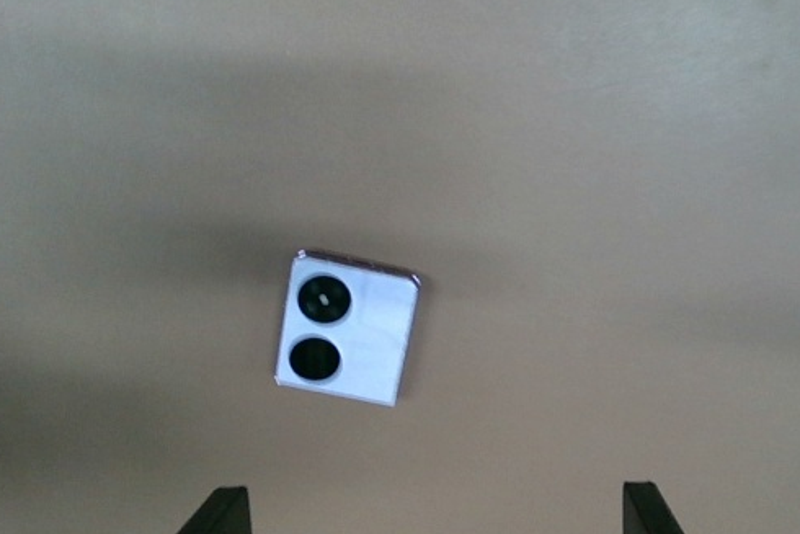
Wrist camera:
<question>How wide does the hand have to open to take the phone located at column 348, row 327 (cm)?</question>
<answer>For the phone located at column 348, row 327, the width is 7.7 centimetres.</answer>
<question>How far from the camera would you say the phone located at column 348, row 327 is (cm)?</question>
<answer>Looking through the camera, the phone located at column 348, row 327 is about 37.8 centimetres away.</answer>
